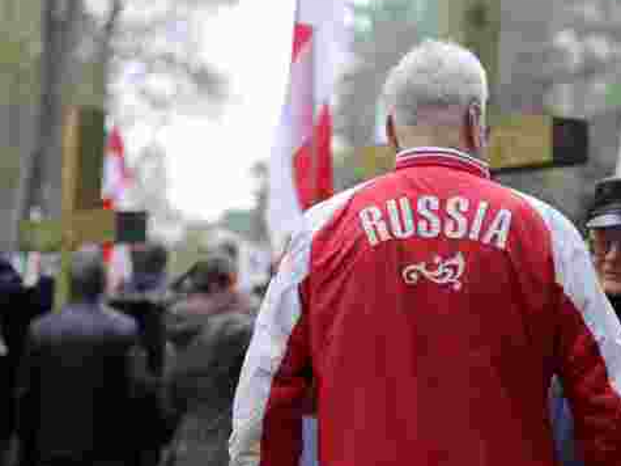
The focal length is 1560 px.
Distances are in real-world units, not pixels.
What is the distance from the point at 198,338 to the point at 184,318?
6.4 inches

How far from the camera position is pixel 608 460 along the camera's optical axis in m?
3.56

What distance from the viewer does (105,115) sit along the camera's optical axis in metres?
10.5

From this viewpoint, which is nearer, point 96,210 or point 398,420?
point 398,420

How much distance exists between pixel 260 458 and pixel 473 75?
1.07m

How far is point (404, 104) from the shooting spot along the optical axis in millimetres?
3820

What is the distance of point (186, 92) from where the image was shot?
35.8 m

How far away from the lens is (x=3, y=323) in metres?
10.1

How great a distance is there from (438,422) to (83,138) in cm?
679

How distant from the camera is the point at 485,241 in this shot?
3.55m

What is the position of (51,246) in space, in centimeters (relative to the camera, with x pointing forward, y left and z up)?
(1020, 168, -9)

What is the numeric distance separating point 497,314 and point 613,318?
31 centimetres

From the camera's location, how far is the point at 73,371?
356 inches

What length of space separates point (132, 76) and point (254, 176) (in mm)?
27547

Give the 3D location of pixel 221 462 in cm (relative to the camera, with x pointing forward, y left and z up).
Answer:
(783, 45, -115)

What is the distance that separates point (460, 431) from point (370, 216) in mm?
539

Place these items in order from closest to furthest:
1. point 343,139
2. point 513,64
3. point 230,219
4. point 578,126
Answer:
point 578,126 < point 513,64 < point 343,139 < point 230,219

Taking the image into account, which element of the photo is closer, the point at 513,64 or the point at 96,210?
the point at 96,210

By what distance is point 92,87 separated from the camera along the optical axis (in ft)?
98.5

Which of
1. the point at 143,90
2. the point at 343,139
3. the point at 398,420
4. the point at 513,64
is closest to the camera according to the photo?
the point at 398,420

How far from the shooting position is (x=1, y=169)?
133 ft

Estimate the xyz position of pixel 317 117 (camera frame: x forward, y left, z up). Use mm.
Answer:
(7339, -31, 544)

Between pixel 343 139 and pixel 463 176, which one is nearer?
pixel 463 176
